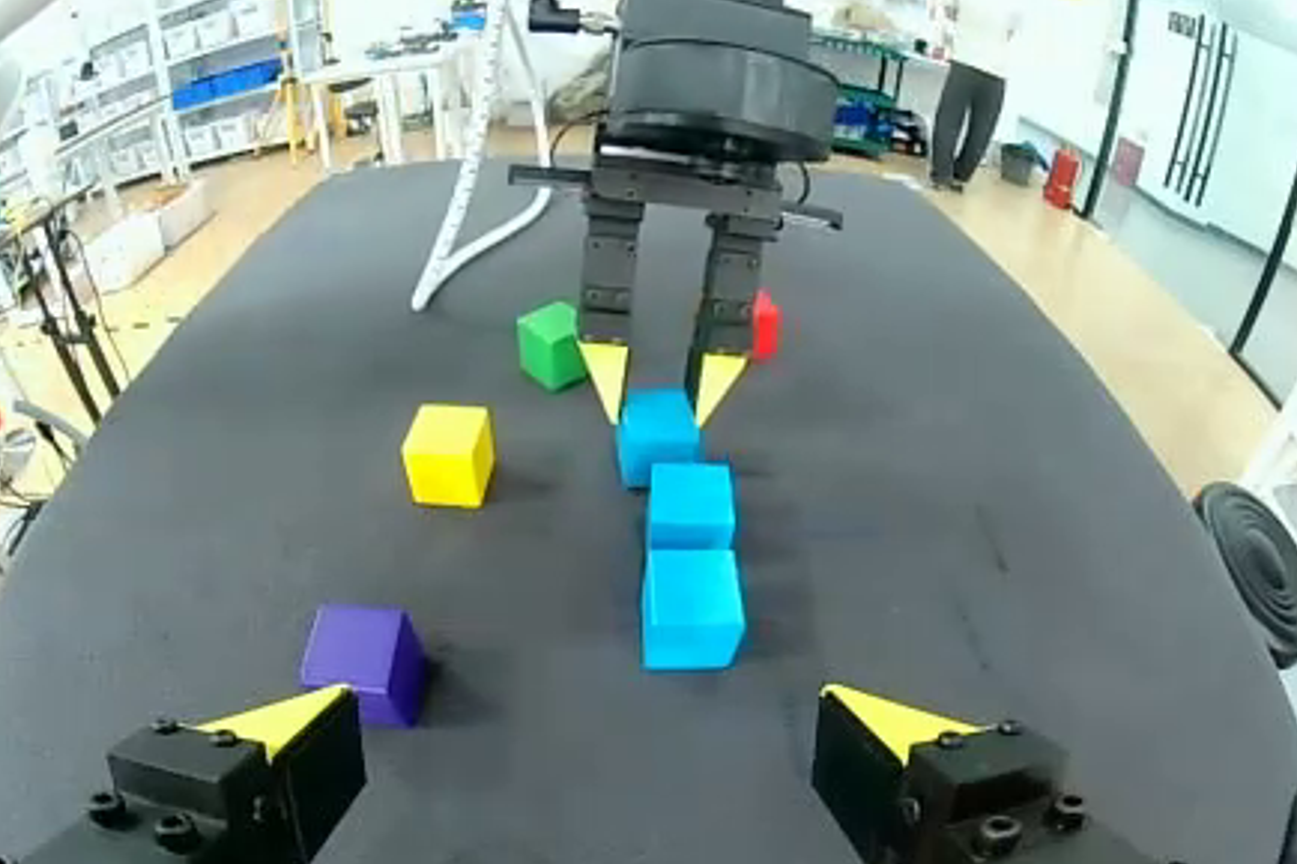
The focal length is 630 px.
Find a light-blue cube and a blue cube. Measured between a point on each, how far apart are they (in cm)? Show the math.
Light-blue cube: pixel (694, 602), depth ≈ 19.7 cm
Blue cube: pixel (694, 512), depth ≈ 22.6 cm
Gap in the image plane ≈ 2.7 cm
Depth gap = 22.6 − 19.7 = 2.9 cm
Straight-line distance = √(gap in the image plane² + depth gap²) = √(2.7² + 2.9²) = 4.0 cm
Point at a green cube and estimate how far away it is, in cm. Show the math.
Pixel: (548, 333)
Opposite edges: (543, 308), (557, 390)
Apparent size = √((557 − 543)² + (390 − 308)²) = 83 px
Physical size ≈ 4.4 cm
Distance from the camera = focal length × physical size ÷ apparent size = 630 × 4.4 ÷ 83 = 33.4 cm
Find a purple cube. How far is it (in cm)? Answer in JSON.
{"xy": [363, 647], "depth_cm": 18.0}
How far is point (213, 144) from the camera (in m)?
3.45
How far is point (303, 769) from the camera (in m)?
0.08
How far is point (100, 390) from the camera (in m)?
1.53
